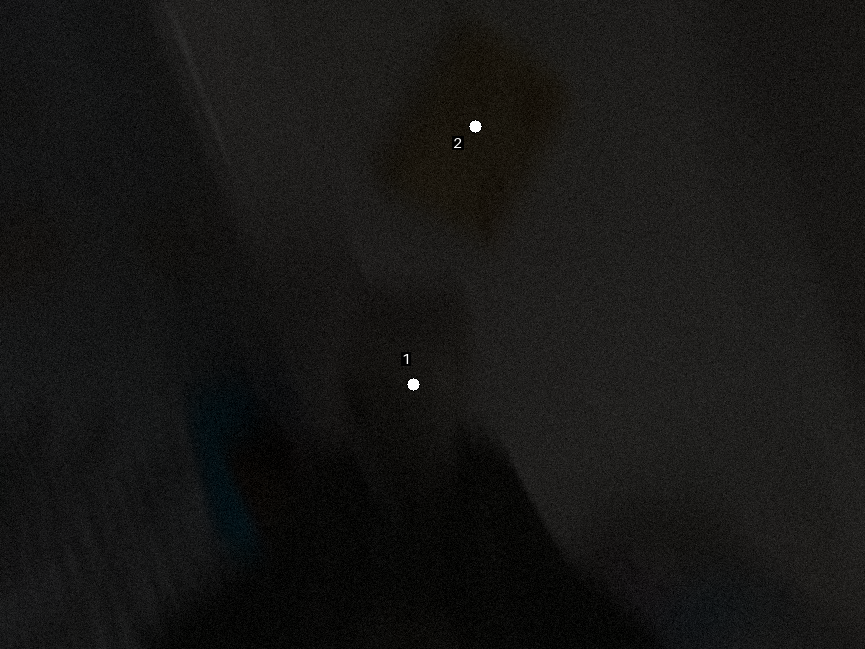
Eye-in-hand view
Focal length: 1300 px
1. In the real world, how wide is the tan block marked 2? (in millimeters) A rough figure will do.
approximately 25 mm
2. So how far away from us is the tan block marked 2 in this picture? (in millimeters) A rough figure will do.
approximately 225 mm
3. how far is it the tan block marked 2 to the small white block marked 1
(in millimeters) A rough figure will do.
approximately 99 mm
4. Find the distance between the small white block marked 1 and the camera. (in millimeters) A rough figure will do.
approximately 134 mm
